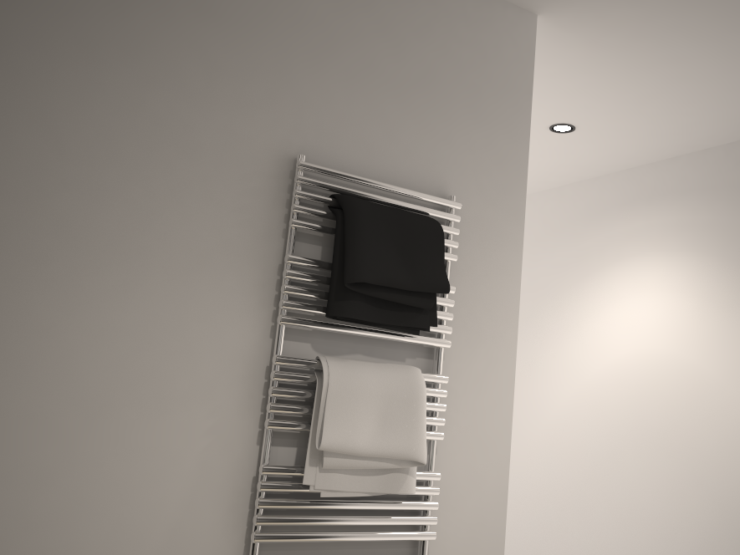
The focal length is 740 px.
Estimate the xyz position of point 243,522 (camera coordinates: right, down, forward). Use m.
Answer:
(-0.27, 0.53, 1.61)

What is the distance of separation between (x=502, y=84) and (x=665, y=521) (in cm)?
198

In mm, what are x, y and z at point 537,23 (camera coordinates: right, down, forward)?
(512, -777, 2249)

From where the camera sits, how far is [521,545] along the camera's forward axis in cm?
371

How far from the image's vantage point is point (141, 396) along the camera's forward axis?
1.52m

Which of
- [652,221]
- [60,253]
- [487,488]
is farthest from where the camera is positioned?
[652,221]

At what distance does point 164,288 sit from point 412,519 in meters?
0.80

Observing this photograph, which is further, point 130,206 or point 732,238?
point 732,238

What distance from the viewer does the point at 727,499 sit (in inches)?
111

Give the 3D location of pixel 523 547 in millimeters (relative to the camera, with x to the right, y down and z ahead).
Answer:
(758, 1328, 3694)

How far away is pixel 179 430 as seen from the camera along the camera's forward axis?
61.2 inches

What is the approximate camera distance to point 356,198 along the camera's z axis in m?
1.72

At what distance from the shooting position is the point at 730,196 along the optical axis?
3010mm

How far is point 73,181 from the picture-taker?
1484 millimetres

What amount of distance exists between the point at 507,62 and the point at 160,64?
1.01 m

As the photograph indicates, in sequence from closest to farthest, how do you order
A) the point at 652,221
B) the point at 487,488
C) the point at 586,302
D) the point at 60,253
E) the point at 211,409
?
the point at 60,253 → the point at 211,409 → the point at 487,488 → the point at 652,221 → the point at 586,302

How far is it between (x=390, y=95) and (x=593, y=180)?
2069mm

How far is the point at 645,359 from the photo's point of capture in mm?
3243

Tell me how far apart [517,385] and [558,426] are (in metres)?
0.36

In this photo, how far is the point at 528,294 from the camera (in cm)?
395

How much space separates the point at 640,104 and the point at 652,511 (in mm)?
1662

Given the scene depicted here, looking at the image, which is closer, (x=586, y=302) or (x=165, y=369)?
(x=165, y=369)

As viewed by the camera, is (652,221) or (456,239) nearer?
(456,239)
